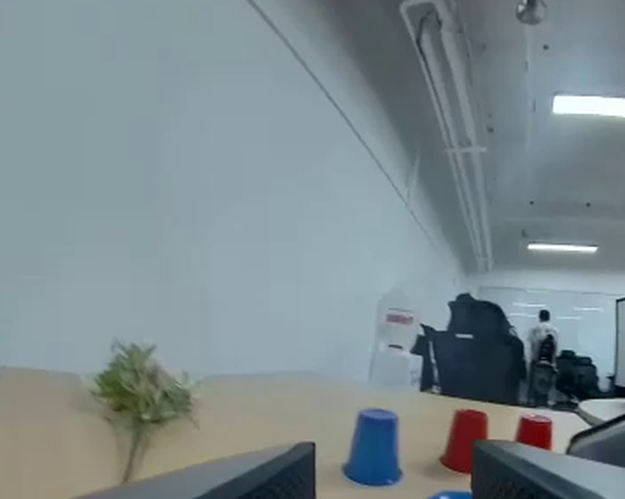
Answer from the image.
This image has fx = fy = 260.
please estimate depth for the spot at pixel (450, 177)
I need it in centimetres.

Its depth is about 365.4 centimetres.

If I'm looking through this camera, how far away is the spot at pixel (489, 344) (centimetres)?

Roughly 89.4 centimetres.

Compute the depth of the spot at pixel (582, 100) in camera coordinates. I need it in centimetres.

About 125.7 centimetres.

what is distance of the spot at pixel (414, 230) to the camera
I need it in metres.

That's 2.437 metres.

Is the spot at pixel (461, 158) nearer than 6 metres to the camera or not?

yes

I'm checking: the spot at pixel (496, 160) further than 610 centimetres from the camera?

no

